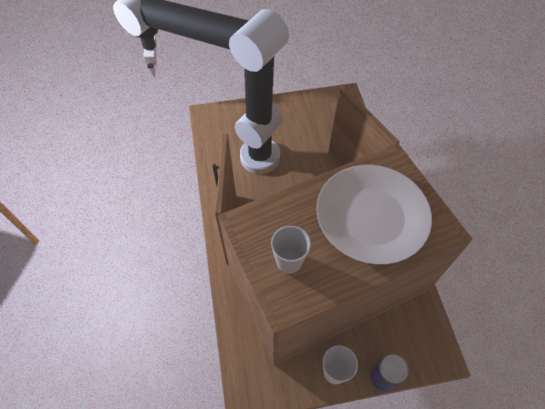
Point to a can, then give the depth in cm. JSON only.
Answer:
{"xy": [389, 372], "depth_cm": 102.0}

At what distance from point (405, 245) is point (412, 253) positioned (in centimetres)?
2.7

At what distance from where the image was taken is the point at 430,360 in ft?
3.779

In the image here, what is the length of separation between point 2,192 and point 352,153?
180.1 centimetres

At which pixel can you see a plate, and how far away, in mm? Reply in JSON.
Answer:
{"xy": [374, 214], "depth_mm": 1023}

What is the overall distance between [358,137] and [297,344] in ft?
1.937

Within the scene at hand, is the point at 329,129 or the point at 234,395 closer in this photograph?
the point at 234,395

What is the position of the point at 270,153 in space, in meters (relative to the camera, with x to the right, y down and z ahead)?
(-0.007, -0.161, 1.432)

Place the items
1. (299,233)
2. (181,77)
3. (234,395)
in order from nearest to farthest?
(299,233)
(234,395)
(181,77)

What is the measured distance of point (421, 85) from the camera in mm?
2587

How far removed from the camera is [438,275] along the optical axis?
1144 millimetres

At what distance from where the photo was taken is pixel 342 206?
1033mm

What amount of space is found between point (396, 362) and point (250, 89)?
75.6 cm

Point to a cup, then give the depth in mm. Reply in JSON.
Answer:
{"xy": [290, 248], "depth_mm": 970}

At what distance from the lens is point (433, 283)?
3.913ft

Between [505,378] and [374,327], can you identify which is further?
[505,378]

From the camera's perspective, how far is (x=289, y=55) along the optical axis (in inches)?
106.98

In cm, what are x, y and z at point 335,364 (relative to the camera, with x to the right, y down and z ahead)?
(16.1, 40.6, 114.3)

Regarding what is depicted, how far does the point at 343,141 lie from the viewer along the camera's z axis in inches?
53.56

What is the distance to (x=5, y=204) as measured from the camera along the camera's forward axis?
7.166 ft
